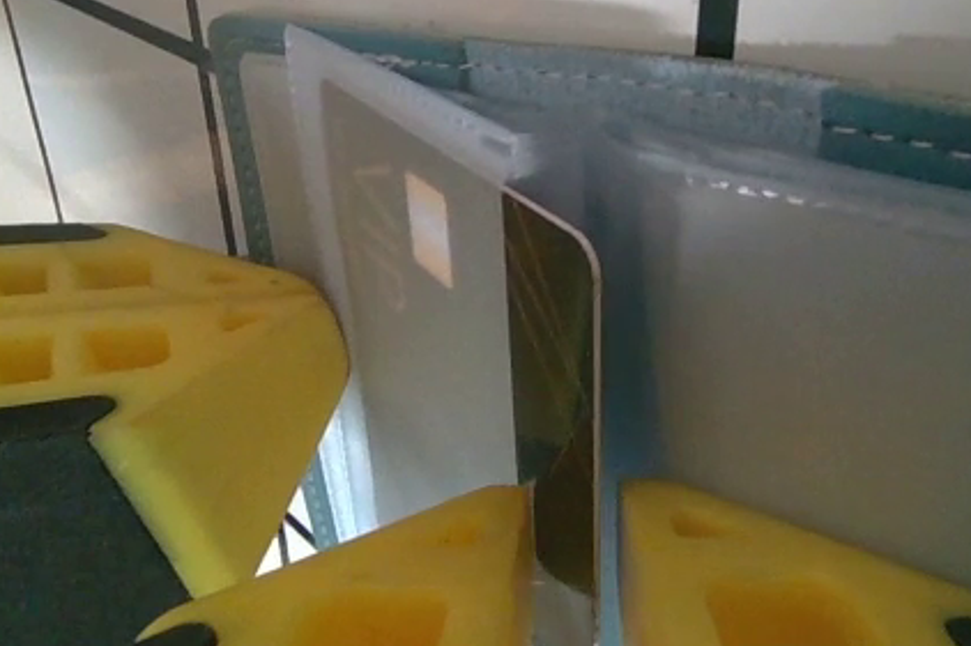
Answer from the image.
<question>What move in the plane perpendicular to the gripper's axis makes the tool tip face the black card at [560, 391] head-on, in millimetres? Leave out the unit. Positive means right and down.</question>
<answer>-1, -18</answer>
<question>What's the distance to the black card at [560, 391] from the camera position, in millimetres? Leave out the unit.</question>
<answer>85</answer>
